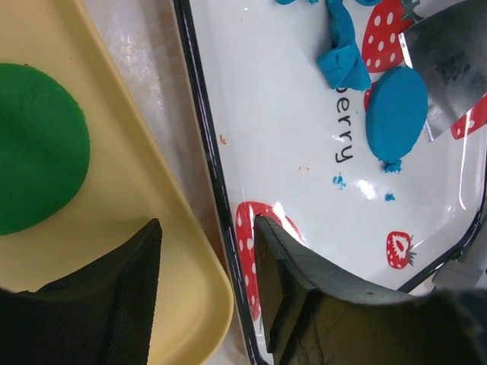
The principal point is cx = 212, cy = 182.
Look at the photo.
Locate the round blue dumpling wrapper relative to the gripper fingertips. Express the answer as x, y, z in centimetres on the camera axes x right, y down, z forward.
(12.6, -7.2, 7.1)
